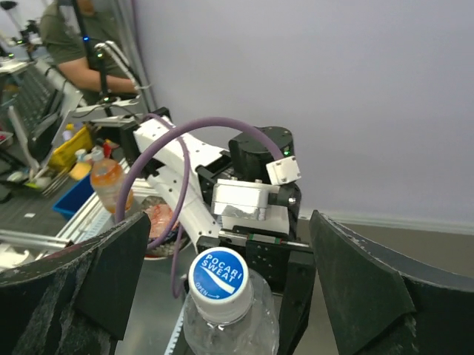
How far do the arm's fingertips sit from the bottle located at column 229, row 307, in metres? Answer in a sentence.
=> From the fingertips, the distance to the bottle located at column 229, row 307 comes to 0.042m.
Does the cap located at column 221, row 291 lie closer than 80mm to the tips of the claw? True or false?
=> true
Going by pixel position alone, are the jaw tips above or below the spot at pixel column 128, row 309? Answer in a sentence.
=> In the photo, the jaw tips are above the spot at pixel column 128, row 309.
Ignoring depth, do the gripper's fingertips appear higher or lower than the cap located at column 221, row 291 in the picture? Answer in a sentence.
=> The gripper's fingertips are higher in the picture.
